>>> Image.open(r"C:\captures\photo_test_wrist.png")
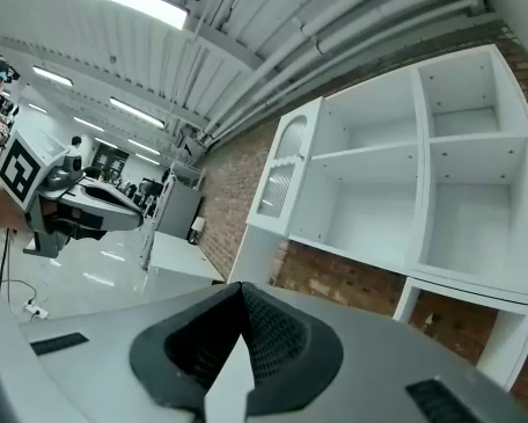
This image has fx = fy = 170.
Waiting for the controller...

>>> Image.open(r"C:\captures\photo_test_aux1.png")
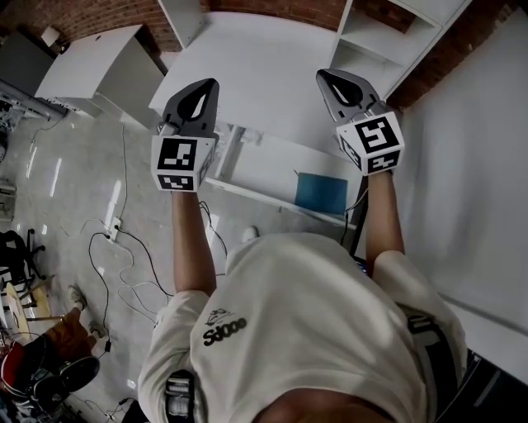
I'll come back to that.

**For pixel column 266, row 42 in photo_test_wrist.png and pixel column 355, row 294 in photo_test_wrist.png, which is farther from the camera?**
pixel column 266, row 42 in photo_test_wrist.png

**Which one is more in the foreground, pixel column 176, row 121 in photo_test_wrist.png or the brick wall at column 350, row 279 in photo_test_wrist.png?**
brick wall at column 350, row 279 in photo_test_wrist.png

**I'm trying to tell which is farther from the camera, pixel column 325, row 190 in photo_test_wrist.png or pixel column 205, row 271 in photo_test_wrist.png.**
pixel column 205, row 271 in photo_test_wrist.png

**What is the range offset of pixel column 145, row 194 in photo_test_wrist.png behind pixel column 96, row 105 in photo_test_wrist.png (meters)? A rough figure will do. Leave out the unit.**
2.2

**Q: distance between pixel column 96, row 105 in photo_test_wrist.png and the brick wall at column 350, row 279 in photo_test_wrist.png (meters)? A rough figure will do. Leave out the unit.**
5.7

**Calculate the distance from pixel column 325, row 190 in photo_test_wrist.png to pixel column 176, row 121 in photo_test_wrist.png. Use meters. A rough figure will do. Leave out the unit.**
3.7

